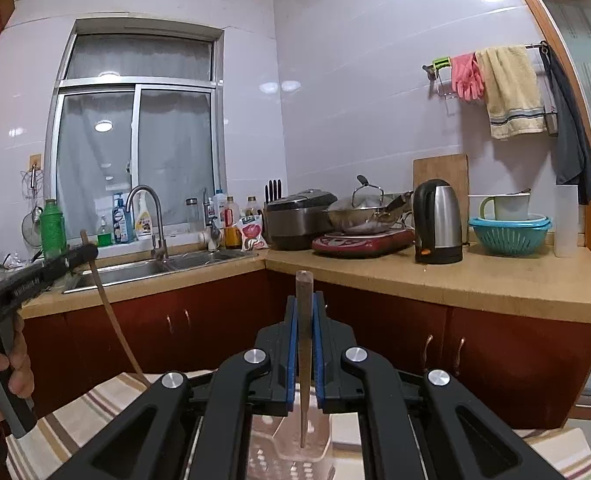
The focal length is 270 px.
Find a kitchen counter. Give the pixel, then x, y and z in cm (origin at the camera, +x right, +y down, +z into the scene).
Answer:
(476,283), at (37.8, 9.3, 46.1)

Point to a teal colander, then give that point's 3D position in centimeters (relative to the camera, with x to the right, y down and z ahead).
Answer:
[509, 232], at (58.8, -1.8, 56.1)

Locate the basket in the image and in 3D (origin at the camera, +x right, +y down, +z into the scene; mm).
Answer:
(289, 461), at (-10, 252, 226)

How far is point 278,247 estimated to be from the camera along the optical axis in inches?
46.09

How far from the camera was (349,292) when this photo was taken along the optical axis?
0.707 meters

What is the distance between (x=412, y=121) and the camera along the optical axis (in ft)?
3.348

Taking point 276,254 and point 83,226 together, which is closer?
point 276,254

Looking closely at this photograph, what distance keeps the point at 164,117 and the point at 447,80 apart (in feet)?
5.232

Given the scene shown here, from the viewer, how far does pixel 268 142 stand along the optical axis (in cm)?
169.9

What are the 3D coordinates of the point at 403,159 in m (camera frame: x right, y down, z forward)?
(0.485, -0.363, 1.095)

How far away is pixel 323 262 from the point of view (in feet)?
2.825

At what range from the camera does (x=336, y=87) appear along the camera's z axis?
52.11 inches

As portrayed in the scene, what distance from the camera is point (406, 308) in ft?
1.849

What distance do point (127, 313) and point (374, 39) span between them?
1.626m

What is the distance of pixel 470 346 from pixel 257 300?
0.776 meters

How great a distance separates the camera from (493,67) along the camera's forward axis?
1.945 ft

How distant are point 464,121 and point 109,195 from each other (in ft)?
5.964

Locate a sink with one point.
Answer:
(163,268)

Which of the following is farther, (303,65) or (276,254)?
(303,65)

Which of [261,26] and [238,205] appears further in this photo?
[261,26]

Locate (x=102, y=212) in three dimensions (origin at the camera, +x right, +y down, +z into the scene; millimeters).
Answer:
(-1025, -145, 1137)

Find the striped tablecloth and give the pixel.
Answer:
(81, 412)
